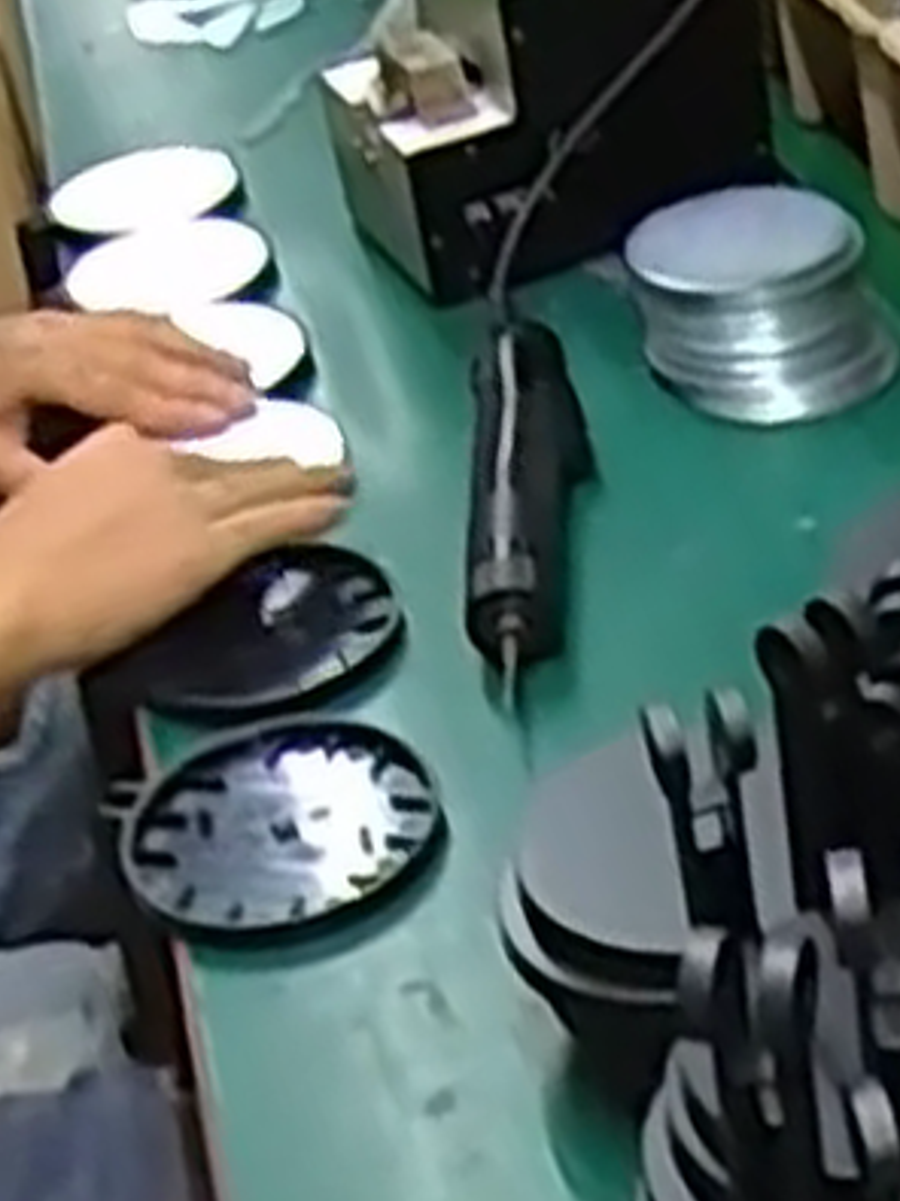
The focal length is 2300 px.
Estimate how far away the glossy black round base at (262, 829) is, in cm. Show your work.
Opposite edges: (127, 880), (433, 779)
True span across the line of sight ~ 10.6 cm
Span in the image = sqrt((433 - 127)**2 + (880 - 779)**2) = 322 px
Distance from the camera = focal length * true span / span in the image = 2300 * 10.6 / 322 = 75.7 cm
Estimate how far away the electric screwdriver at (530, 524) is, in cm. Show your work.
Opposite edges: (533, 319), (513, 691)
True span across the line of sight ~ 14.7 cm
Span in the image = sqrt((533 - 513)**2 + (691 - 319)**2) = 373 px
Distance from the camera = focal length * true span / span in the image = 2300 * 14.7 / 373 = 90.6 cm
